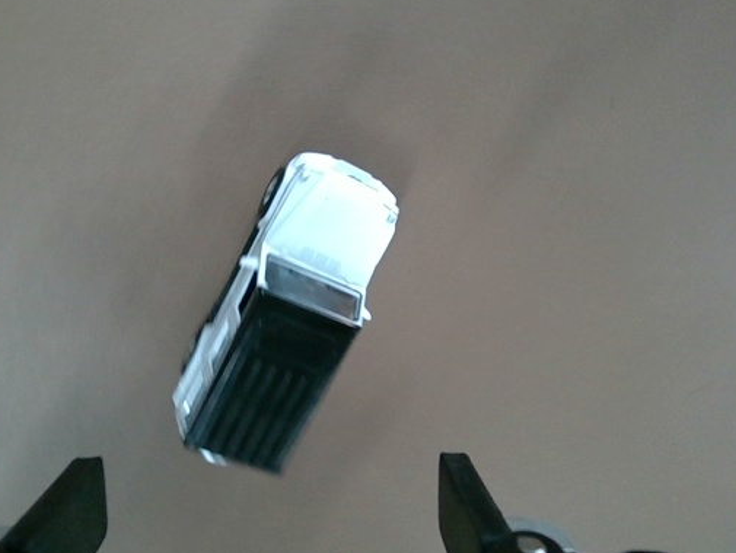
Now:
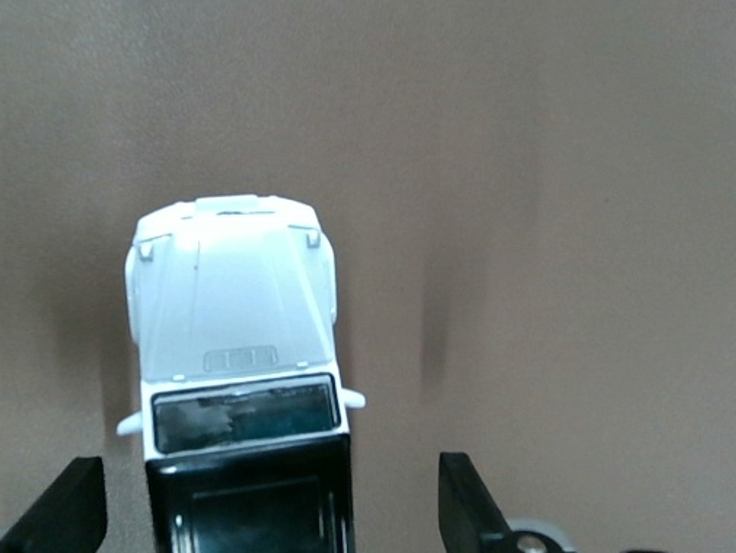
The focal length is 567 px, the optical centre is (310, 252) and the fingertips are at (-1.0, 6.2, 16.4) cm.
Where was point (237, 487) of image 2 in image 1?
[294, 321]
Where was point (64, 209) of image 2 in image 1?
[256, 123]
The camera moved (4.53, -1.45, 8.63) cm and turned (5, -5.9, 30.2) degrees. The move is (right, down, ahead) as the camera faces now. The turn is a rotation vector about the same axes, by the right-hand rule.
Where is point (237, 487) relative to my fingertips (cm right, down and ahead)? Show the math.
In image 1: (294, 321)
Lens distortion: small
With the camera's turn undone = (294, 321) rotated by (-5, 5.9, -30.2) degrees = (401, 354)
Parallax in x = 401 - 237 = 164 px
Pixels from centre = 401 - 310 = 91 px
Depth = (focal length * move right - pixels from centre * move ahead) / parallax = (567 * 4.53 - 91 * 8.63) / 164 = (2568.51 - 785.33) / 164 = 1783.18 / 164 = 10.9 cm
Right of the camera = (x - centre x) * depth / focal length = (237 - 310) * 10.9 / 567 = -1.4 cm
Down from the camera = (y - centre y) * depth / focal length = (487 - 252) * 10.9 / 567 = 4.5 cm
From the fingertips = (right, down, depth) - fingertips = (-1.4, 4.5, 10.9) - (-1.0, 6.2, 16.4) = (-0.4, -1.7, -5.5) cm
Between the fingers? no
